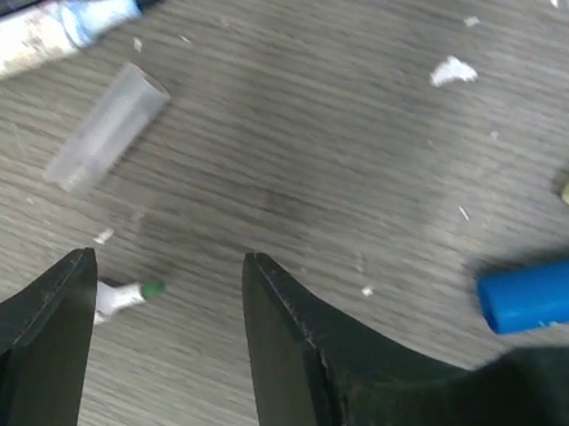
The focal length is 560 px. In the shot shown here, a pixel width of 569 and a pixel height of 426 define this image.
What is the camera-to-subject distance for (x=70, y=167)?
15.9 centimetres

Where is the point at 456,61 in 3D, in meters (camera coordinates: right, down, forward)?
(0.042, -0.038, 0.151)

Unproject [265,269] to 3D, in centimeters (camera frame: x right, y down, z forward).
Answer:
(-0.5, 1.3, 12.8)

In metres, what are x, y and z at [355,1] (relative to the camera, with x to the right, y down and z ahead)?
(0.018, -0.054, 0.147)

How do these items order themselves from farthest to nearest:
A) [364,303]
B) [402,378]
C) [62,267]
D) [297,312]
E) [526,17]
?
[364,303] → [526,17] → [62,267] → [297,312] → [402,378]

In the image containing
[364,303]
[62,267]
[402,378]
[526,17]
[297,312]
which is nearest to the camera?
[402,378]

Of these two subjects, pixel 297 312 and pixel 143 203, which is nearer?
pixel 297 312

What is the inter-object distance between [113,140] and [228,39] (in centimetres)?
4.3

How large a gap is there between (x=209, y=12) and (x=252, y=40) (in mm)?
14

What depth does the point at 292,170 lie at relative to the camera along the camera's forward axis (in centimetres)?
15.8

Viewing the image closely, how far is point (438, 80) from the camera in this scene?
0.498 ft

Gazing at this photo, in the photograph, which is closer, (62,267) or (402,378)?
(402,378)

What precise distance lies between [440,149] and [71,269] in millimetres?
99

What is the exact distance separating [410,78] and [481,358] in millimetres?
81

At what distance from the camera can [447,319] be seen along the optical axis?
0.553ft

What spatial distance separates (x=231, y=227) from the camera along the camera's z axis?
163mm

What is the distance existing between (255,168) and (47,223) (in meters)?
0.07

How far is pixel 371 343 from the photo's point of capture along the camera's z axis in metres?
0.09

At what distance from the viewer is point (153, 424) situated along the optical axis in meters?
0.18

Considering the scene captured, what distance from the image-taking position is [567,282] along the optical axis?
153 millimetres

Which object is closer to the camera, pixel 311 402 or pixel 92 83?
pixel 311 402

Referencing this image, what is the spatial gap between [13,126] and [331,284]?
105 millimetres

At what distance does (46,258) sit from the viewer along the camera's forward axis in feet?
0.55
